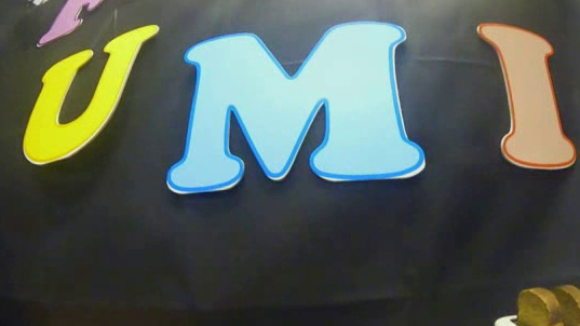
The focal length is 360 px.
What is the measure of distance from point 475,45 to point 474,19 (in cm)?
8.3

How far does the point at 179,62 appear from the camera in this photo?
541mm

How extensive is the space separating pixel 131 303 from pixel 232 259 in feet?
0.614

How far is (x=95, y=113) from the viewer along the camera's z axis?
502 millimetres

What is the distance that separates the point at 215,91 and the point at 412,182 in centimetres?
31.5

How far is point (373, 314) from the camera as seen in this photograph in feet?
1.187

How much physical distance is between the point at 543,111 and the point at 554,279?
0.935 ft

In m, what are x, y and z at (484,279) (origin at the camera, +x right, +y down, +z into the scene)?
(0.239, 0.153, 0.350)

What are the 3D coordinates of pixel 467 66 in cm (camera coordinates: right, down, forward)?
(25.3, -18.5, 45.9)

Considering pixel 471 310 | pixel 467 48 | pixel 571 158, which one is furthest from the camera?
pixel 467 48

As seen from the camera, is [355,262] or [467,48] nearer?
[355,262]

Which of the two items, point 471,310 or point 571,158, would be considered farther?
point 571,158

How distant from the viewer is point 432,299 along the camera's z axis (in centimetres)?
35.5

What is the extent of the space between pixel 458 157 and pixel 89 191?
1.801 ft

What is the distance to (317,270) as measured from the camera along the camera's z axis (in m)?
0.388

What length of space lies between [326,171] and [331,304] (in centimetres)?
18.6

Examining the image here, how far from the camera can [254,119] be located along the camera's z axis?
0.466 m

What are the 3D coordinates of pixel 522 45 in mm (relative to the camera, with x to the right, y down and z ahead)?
(370, -263, 465)

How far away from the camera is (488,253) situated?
36.0 centimetres

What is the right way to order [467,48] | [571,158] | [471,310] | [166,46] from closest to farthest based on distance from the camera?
[471,310], [571,158], [467,48], [166,46]

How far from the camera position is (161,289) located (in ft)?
1.378

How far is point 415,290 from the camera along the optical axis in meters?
0.361
